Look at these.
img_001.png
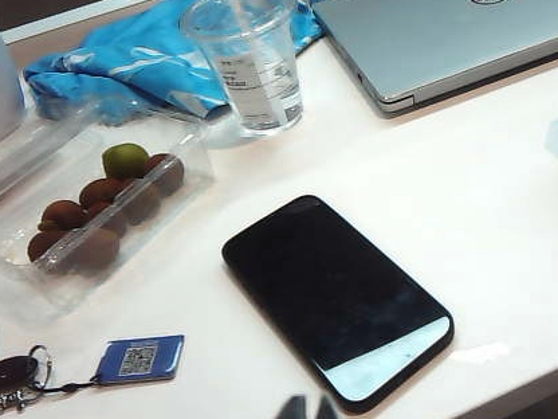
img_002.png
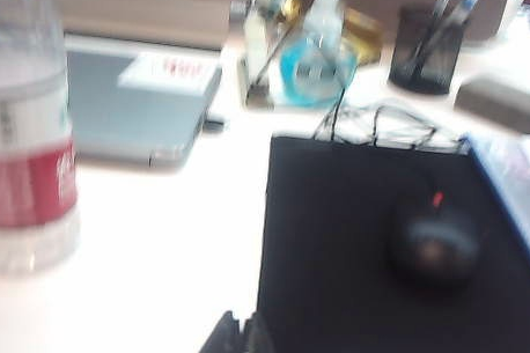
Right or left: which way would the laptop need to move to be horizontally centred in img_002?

Right

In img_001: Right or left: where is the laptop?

Right

